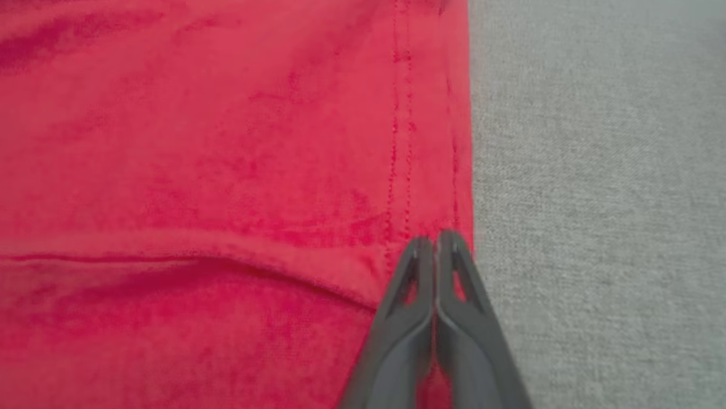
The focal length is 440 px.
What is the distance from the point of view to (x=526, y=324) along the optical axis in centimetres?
9.8

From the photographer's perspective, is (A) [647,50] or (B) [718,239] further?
(A) [647,50]

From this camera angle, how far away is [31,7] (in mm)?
162

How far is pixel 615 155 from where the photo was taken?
0.125 meters

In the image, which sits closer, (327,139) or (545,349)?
(545,349)

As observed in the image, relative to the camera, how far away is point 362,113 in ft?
0.439

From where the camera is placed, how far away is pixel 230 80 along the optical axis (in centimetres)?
14.1

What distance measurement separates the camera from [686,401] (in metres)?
0.086

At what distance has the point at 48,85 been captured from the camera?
14.7cm

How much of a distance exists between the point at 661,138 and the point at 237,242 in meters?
0.128

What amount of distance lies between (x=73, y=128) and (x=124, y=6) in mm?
54

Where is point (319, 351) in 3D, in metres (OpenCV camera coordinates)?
(-0.009, 0.031, 0.096)

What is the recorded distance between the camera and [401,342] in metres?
0.072

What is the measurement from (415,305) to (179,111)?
0.313ft

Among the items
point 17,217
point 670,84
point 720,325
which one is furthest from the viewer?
point 670,84

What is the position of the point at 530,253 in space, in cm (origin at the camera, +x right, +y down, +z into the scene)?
(4.3, 1.2, 10.8)

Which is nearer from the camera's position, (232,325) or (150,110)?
(232,325)

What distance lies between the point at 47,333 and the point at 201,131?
60 mm

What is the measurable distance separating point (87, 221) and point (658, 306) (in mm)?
140

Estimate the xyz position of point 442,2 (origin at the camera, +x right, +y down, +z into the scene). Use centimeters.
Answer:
(3.0, -7.6, 16.3)

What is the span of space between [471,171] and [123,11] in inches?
5.18

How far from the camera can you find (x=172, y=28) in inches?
6.24

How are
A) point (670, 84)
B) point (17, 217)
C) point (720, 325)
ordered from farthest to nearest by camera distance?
point (670, 84)
point (17, 217)
point (720, 325)
